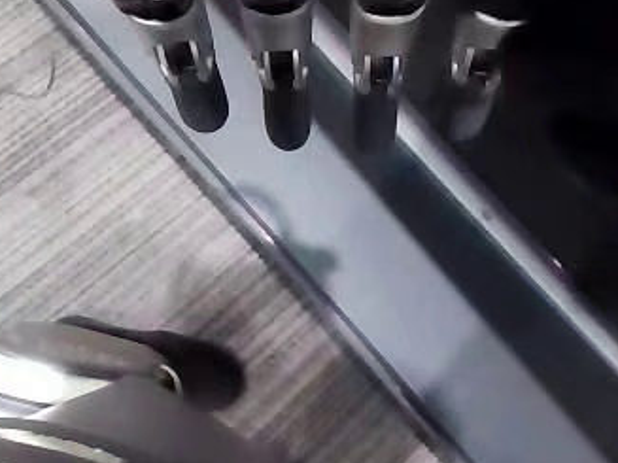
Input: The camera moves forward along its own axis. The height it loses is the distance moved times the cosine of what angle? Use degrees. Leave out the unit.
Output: 13
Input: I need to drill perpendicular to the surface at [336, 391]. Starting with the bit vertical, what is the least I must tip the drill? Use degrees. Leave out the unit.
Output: 0
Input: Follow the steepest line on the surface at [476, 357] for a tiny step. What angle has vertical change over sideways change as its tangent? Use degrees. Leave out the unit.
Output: 3
